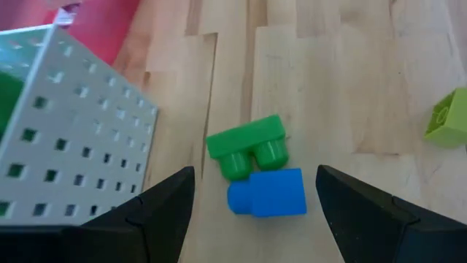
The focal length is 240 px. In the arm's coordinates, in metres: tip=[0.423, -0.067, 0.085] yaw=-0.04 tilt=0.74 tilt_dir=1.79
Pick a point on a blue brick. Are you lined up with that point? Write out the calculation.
Blue brick: pixel (268, 194)
Going straight down, the gripper lands at: (271, 192)
Error right in the picture ≈ -0.002 m
Error up in the picture ≈ -0.001 m
Picture right, in the arm's axes = (cos(yaw), sin(yaw)) = (cos(-0.04), sin(-0.04)) = (0.999, -0.040)
Picture up, in the arm's axes = (-sin(yaw), cos(yaw)) = (0.040, 0.999)
Move = error right × picture right + error up × picture up = -0.002 × (0.999, -0.040) + (-0.001) × (0.040, 0.999) = (-0.002, -0.001) m
Target = tip + move = (0.423, -0.067) + (-0.002, -0.001) = (0.421, -0.068) m
Distance to move = √((-0.002)² + (-0.001)²) = 0.002 m
Lined up (within 0.02 m)? 0.002 < 0.02, so yes
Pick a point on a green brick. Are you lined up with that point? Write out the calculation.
Green brick: pixel (247, 147)
Going straight down, the gripper lands at: (271, 192)
Error right in the picture ≈ -0.016 m
Error up in the picture ≈ 0.035 m
Picture right, in the arm's axes = (cos(yaw), sin(yaw)) = (cos(-0.04), sin(-0.04)) = (0.999, -0.040)
Picture up, in the arm's axes = (-sin(yaw), cos(yaw)) = (0.040, 0.999)
Move = error right × picture right + error up × picture up = -0.016 × (0.999, -0.040) + 0.035 × (0.040, 0.999) = (-0.015, 0.036) m
Target = tip + move = (0.423, -0.067) + (-0.015, 0.036) = (0.408, -0.031) m
Distance to move = √((-0.015)² + 0.036²) = 0.039 m
Lined up (within 0.02 m)? 0.039 ≥ 0.02, so no
